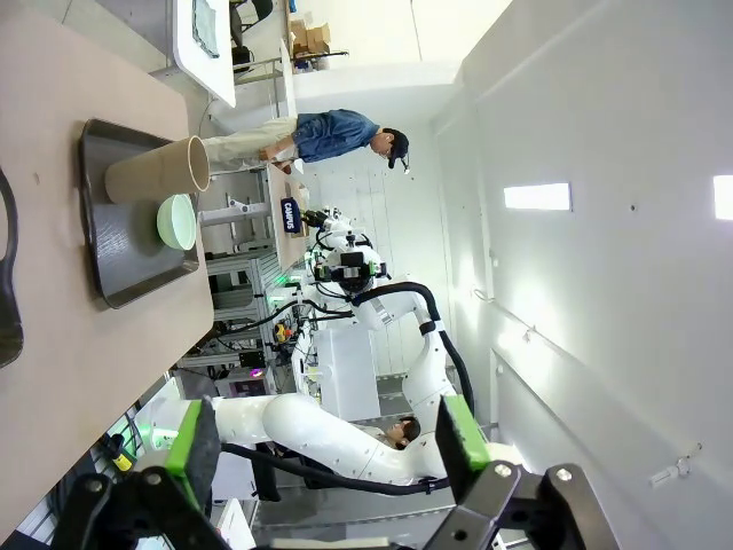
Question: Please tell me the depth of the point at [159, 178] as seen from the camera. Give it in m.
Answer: 0.549 metres

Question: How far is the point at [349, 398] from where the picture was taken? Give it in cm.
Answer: 262.7 centimetres

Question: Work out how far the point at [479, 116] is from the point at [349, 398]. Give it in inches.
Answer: 112.3 inches

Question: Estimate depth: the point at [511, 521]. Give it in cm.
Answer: 9.5 centimetres

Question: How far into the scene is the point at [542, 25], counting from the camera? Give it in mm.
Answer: 2211 millimetres

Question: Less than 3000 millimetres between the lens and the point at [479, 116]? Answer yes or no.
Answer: No

